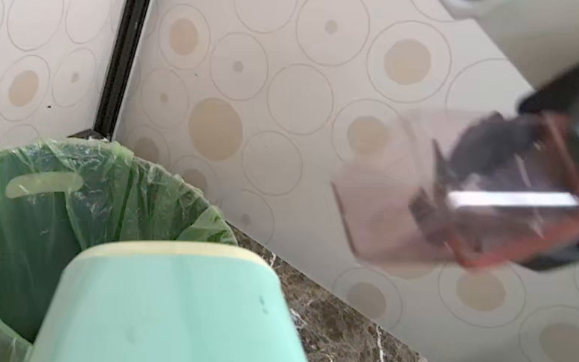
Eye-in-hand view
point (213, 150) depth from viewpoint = 87.7 cm
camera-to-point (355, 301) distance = 86.9 cm
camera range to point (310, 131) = 80.9 cm
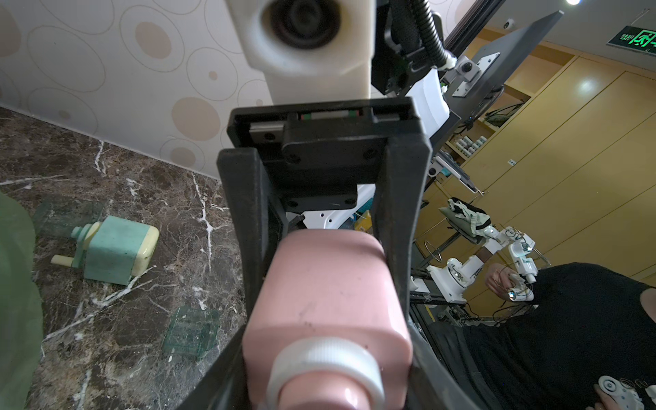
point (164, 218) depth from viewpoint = 44.5 cm
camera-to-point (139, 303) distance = 33.4 cm
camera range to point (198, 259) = 43.2 cm
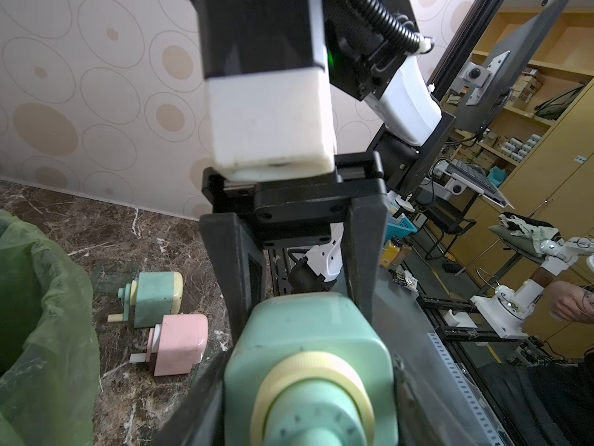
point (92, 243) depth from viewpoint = 51.5 cm
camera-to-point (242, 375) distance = 8.0 cm
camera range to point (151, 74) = 54.0 cm
